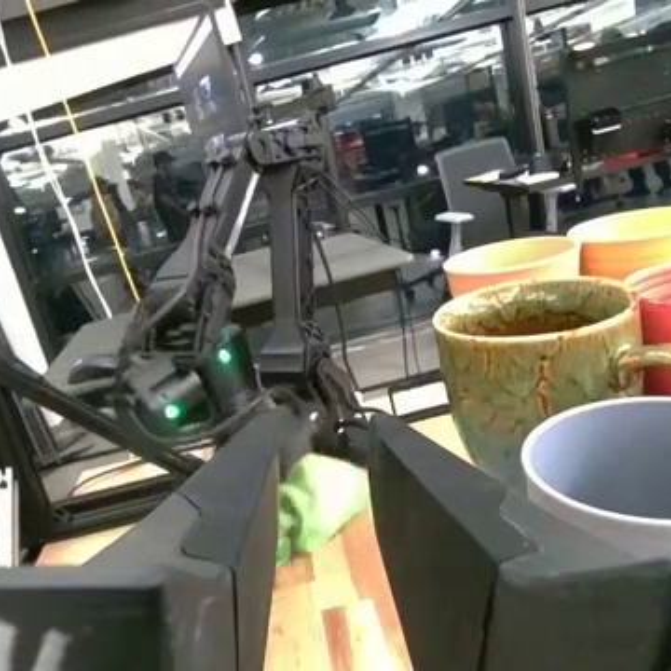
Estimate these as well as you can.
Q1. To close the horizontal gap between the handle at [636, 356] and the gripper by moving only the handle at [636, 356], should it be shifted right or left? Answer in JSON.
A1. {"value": "left"}

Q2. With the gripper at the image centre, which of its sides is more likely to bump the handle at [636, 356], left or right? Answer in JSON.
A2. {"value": "right"}

